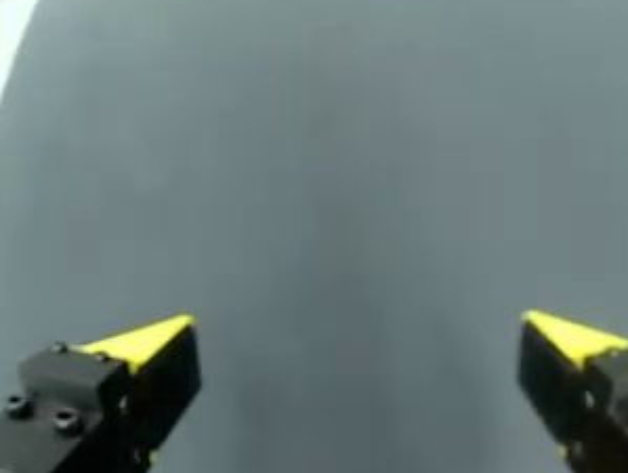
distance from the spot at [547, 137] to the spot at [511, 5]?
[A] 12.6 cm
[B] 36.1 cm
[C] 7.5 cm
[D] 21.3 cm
[A] 12.6 cm
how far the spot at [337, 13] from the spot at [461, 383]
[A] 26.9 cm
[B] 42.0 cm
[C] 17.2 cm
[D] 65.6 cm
[A] 26.9 cm
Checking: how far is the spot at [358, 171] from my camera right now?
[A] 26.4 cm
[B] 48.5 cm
[A] 26.4 cm
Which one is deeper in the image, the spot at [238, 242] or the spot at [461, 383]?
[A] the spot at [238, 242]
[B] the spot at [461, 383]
[A] the spot at [238, 242]
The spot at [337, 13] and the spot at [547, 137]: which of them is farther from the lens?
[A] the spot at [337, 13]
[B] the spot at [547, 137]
[A] the spot at [337, 13]
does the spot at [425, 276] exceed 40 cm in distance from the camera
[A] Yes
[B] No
[B] No
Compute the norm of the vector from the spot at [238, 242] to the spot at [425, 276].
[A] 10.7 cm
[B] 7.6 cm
[A] 10.7 cm
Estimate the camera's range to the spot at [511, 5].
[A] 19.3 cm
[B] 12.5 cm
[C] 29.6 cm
[C] 29.6 cm
